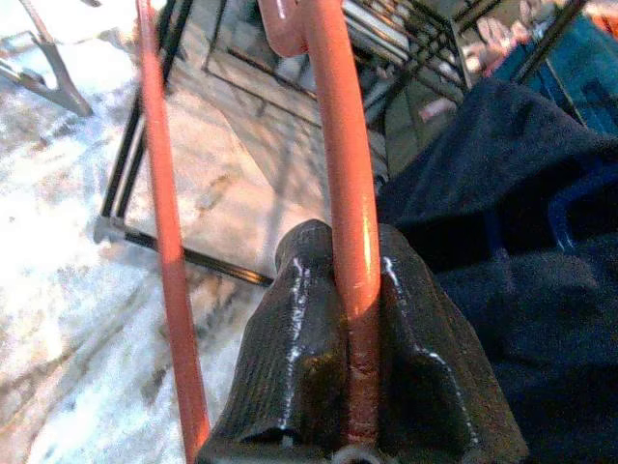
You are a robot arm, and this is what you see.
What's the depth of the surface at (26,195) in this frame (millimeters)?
755 mm.
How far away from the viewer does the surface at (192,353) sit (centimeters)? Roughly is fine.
12 cm.
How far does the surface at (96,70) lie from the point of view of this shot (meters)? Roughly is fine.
0.98 m.
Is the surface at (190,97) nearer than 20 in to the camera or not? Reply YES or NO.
NO.
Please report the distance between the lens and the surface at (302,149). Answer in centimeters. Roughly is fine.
119 cm.
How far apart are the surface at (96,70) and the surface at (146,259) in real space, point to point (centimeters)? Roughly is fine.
53 cm.
